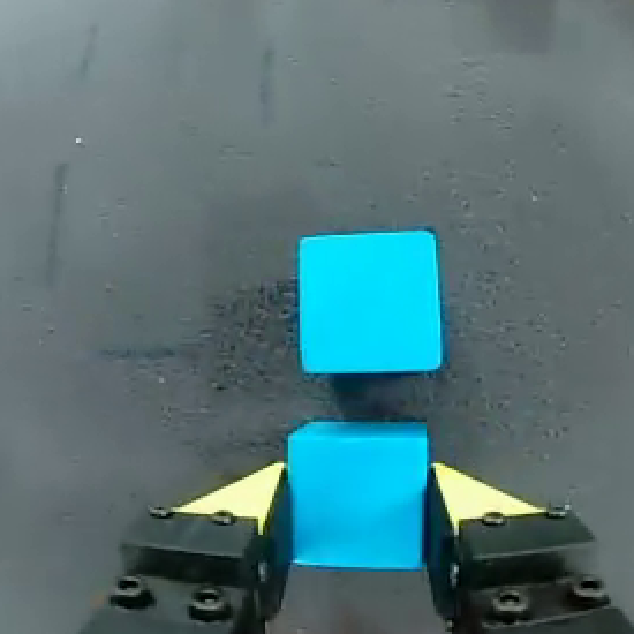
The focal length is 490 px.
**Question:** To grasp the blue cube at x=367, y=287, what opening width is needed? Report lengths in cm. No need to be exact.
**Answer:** 3

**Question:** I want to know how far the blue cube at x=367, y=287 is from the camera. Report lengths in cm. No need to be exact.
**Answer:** 10

